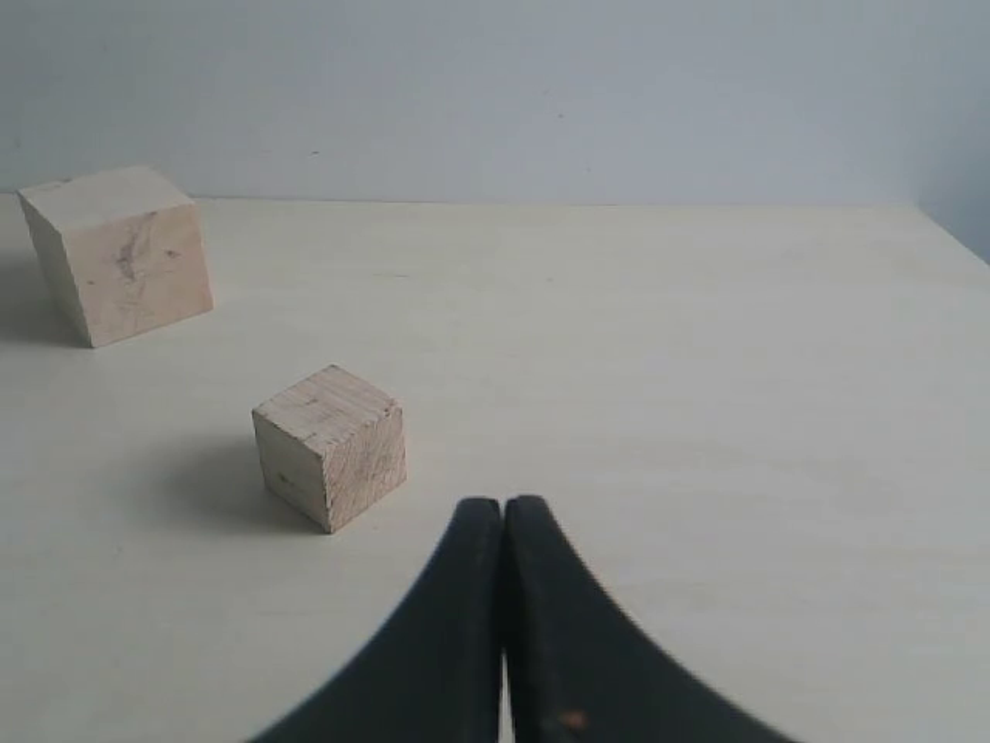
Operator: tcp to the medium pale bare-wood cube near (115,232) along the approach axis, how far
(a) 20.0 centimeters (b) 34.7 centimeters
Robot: b
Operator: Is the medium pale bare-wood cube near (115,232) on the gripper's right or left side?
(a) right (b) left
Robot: b
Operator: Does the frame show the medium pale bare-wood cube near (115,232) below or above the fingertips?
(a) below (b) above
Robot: b
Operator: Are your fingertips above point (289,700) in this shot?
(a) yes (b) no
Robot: a
